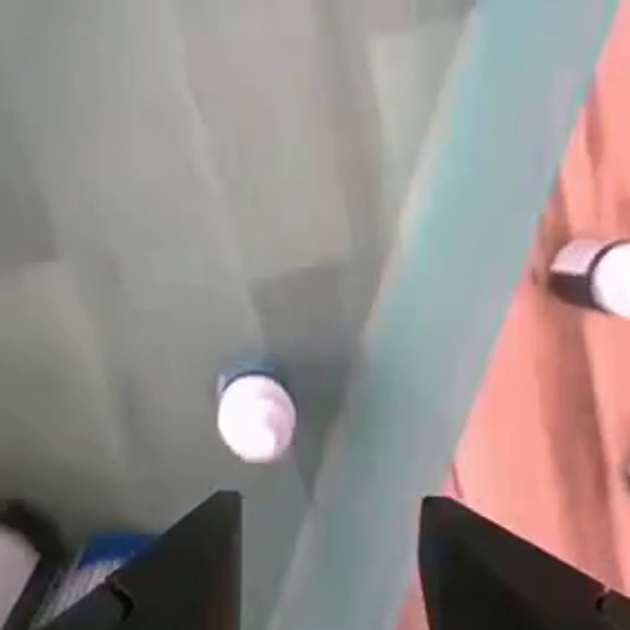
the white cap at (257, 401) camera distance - 16.1 cm
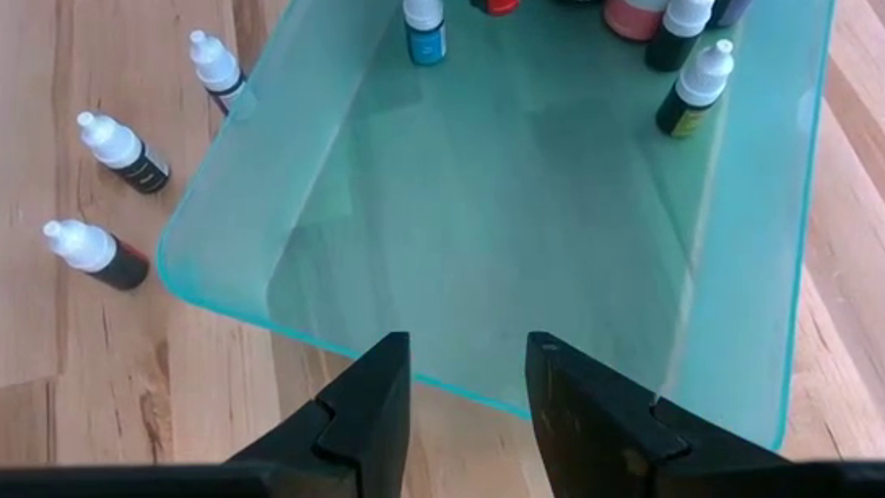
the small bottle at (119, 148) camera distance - 22.0 cm
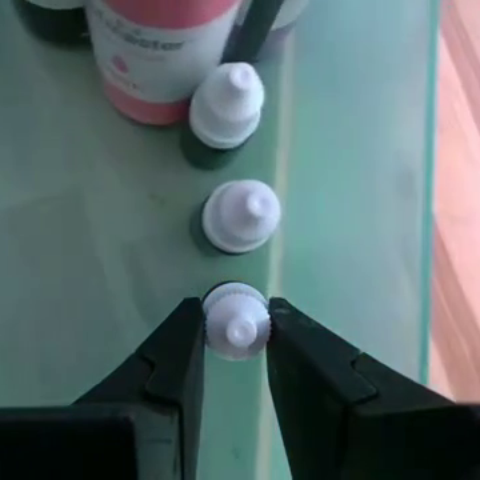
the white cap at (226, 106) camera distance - 10.3 cm
